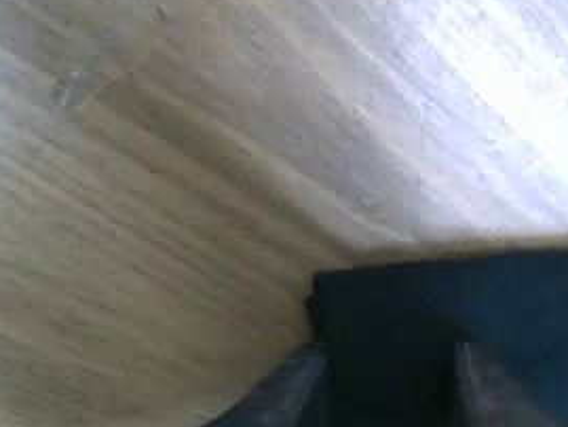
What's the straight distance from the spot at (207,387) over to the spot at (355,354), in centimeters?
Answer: 2.7 centimeters.
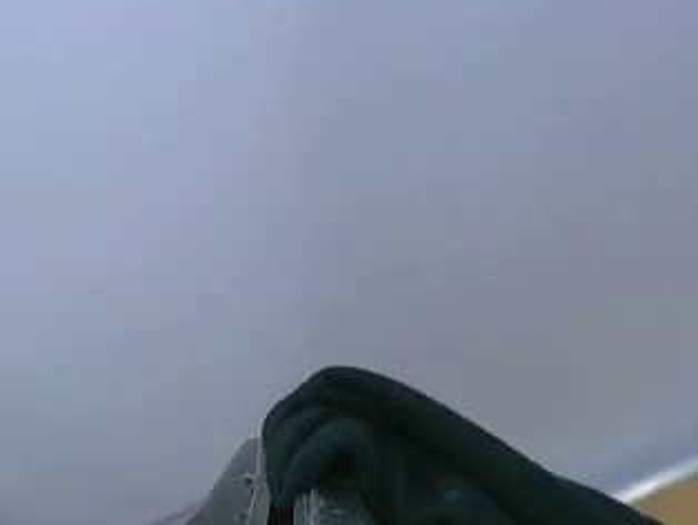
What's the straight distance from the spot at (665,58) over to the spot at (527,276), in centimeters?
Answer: 20.6 centimeters.
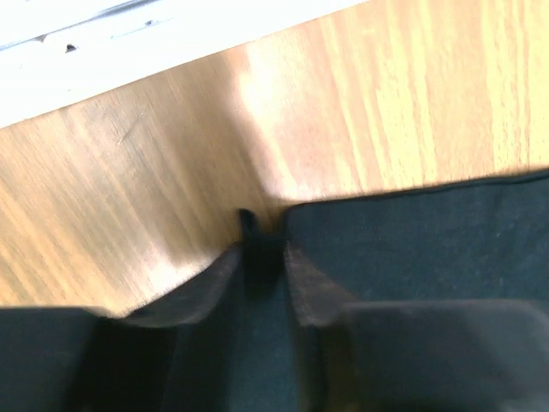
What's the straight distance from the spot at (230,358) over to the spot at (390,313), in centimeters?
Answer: 8.1 centimeters.
